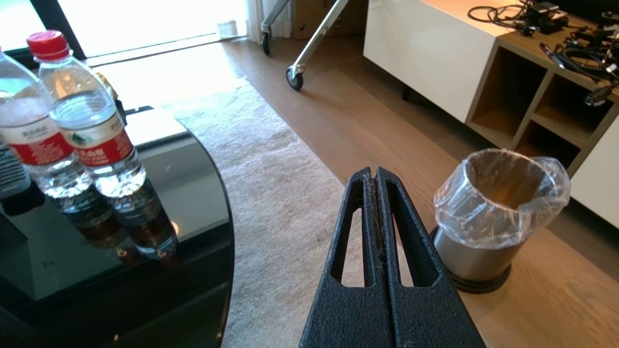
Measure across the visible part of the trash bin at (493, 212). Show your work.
Physical span: about 21.3 cm
Edge pixels: (449, 177), (527, 239)
Span in the image = sqrt((527 - 449)^2 + (239 - 177)^2) = 100 px
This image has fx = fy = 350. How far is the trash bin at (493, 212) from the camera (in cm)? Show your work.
Depth = focal length * physical span / span in the image = 350 * 21.3 / 100 = 74.5 cm
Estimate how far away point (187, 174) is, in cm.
51.2
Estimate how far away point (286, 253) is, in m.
0.962
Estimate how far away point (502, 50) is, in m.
1.038
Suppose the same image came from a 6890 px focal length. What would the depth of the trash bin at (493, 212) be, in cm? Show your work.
Depth = focal length * physical span / span in the image = 6890 * 21.3 / 100 = 1467.6 cm
